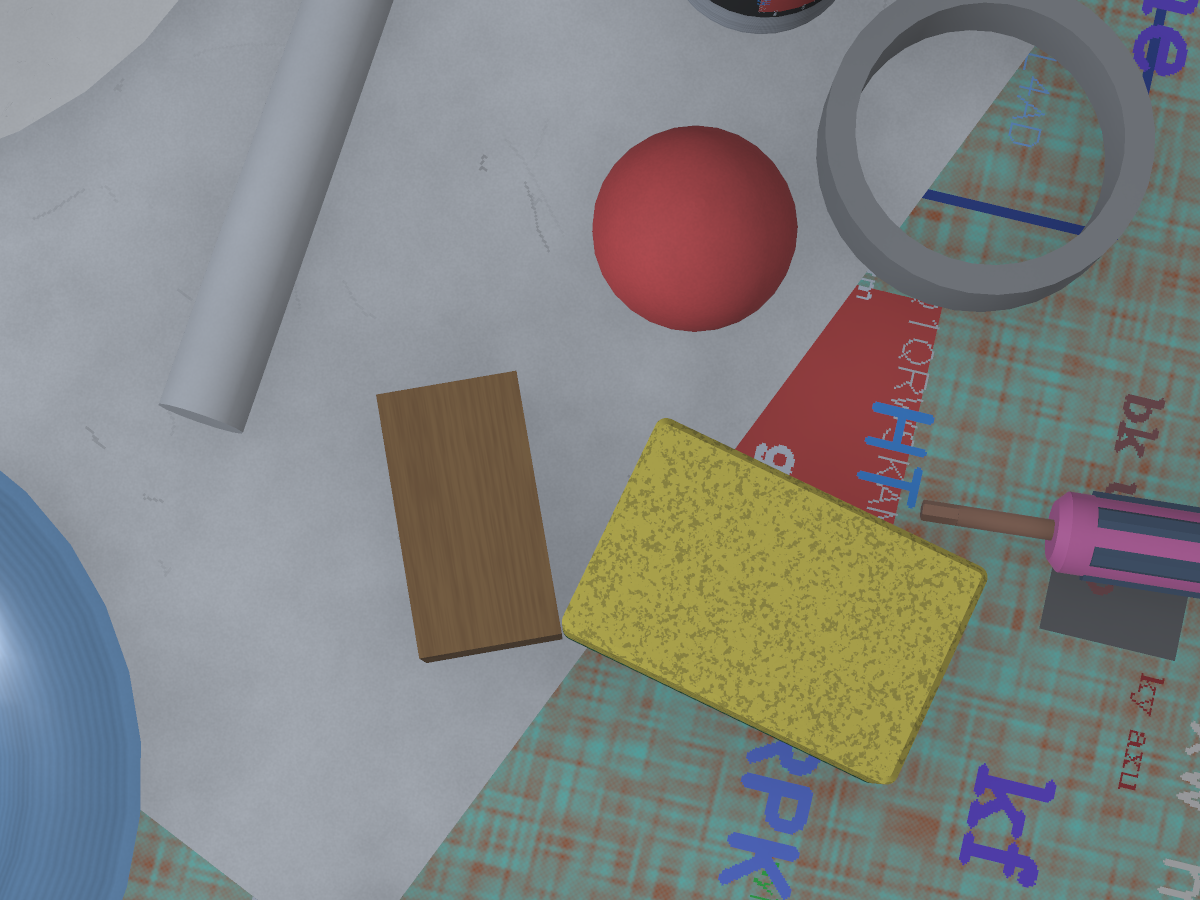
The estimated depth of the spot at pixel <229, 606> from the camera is 62.4 cm.
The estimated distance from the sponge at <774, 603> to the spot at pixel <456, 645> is 8.6 cm.
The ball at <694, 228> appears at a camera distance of 58.3 cm.
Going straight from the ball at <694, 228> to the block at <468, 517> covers 9.9 cm.
